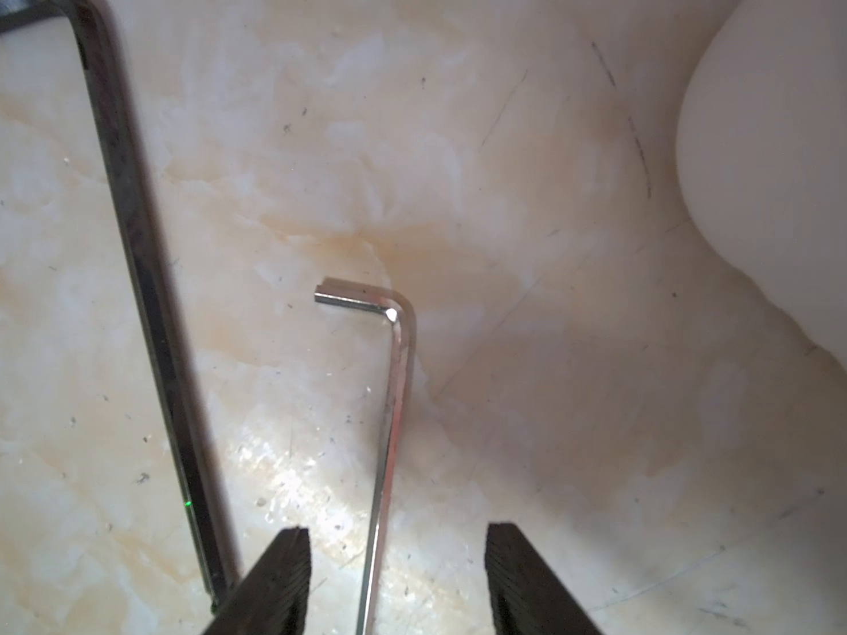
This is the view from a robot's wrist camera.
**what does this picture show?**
two l-shaped hex keys lie on a cream marbled surface, with dark gripper tips at the bottom and part of a smooth white object at the right.

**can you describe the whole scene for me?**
a camera looks down at a cream and tan marbled surface with a few dark scratches and specks. a shiny bent metal tool lies near the middle and a thicker dark one lies to its left. two dark gripper tips poke in from the bottom, and a smooth, rounded white object fills part of the right side.

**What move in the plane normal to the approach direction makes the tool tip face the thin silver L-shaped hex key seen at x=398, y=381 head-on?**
right 1 millimetre and up 21 millimetres

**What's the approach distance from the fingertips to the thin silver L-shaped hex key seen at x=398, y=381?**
44 millimetres

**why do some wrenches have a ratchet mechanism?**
it lets you keep turning a fastener without lifting the wrench off and resetting it after every swing.

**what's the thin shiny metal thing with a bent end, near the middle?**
it's a hex key, also called an allen key.

